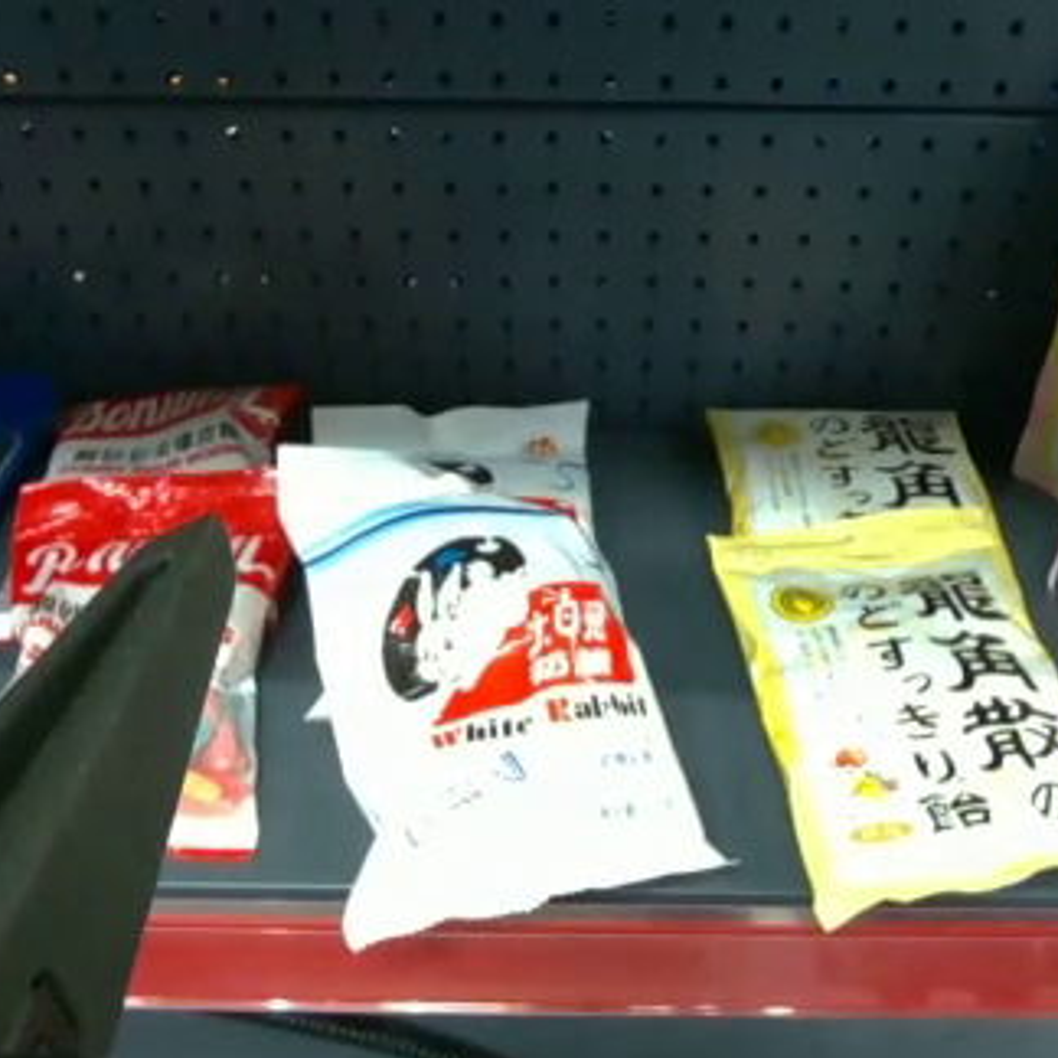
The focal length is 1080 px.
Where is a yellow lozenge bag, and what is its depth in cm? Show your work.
Pixel: (919, 706)
Opposite edges: (775, 755), (1057, 673)
Span in pixels = √((1057 - 775)² + (755 - 673)²) = 294 px
True span ≈ 10.7 cm
Depth = focal length × true span / span in pixels = 1080 × 10.7 / 294 = 39.3 cm
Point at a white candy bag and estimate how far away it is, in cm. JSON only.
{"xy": [494, 654], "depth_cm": 35.6}
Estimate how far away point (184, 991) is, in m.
0.346
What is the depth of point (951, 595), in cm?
40.1
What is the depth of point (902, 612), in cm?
39.2
